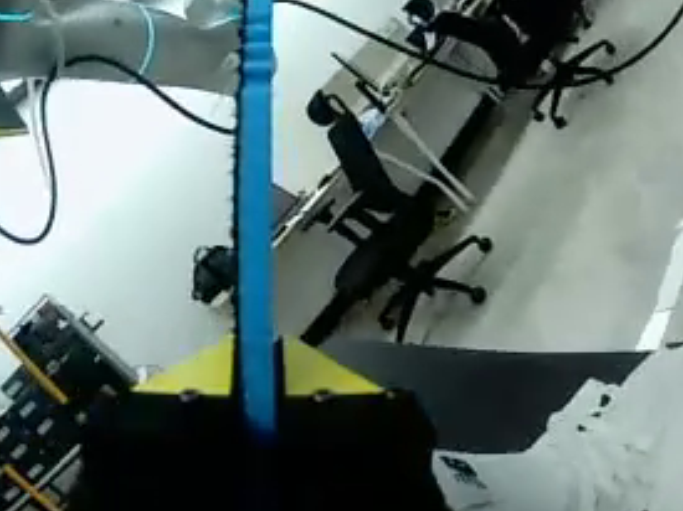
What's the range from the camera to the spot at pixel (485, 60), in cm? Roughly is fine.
375
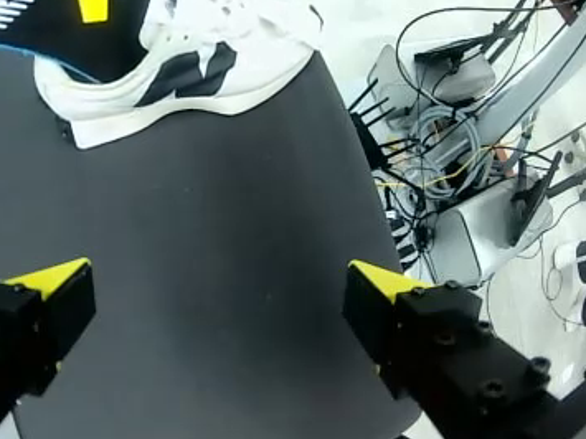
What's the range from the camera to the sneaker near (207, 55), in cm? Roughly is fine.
27
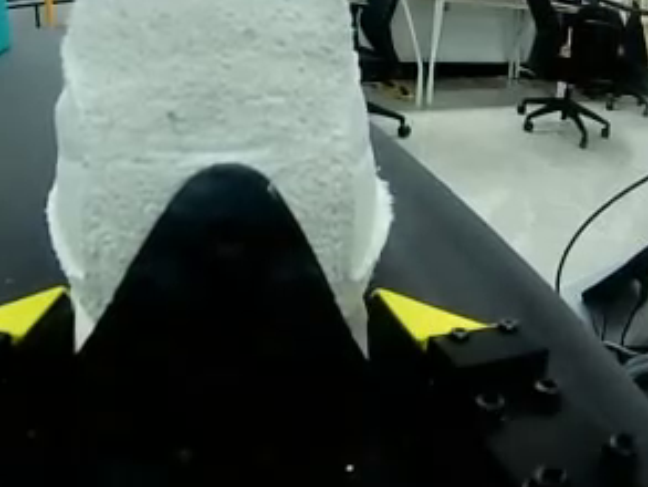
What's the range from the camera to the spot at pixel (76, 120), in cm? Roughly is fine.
8
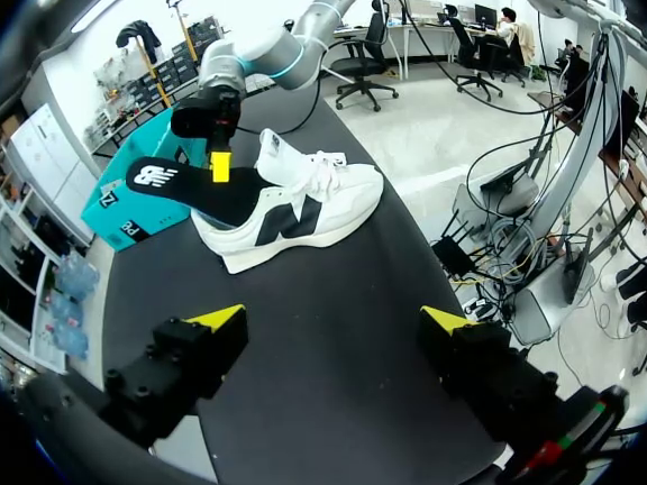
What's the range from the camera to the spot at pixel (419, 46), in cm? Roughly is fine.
245
